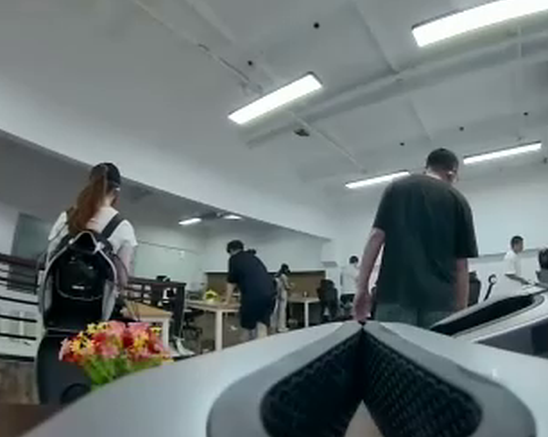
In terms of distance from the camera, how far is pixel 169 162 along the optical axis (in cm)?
364.8

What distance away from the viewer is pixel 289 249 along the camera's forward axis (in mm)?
6574

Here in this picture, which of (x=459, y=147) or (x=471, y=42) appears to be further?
(x=459, y=147)

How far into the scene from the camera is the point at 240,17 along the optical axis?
2538 mm

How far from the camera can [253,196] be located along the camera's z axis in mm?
4620

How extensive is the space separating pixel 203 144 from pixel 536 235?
568.5cm

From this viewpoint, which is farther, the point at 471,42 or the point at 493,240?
the point at 493,240

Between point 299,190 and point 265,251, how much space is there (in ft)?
6.843

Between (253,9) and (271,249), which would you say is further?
(271,249)

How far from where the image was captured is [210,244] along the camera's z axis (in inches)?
288.75

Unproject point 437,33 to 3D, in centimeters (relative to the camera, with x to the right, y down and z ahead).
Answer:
(110.8, -136.6, 143.7)

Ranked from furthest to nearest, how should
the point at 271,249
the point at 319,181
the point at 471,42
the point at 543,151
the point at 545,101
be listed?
the point at 271,249, the point at 319,181, the point at 543,151, the point at 545,101, the point at 471,42

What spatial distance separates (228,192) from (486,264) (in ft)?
15.027

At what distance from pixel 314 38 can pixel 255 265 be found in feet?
8.885

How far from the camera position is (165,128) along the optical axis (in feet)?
11.900

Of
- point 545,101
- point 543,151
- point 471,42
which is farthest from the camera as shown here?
point 543,151

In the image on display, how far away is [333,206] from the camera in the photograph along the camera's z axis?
6.247 meters

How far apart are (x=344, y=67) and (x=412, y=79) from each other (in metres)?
0.857

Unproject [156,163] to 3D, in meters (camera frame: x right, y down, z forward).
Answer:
(-1.532, -0.673, 3.527)

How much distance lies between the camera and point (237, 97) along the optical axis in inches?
147.88

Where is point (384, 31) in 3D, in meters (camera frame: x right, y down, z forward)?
(1.058, -2.009, 2.305)

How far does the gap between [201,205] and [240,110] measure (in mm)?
1690

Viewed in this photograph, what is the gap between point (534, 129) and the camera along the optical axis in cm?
276.1
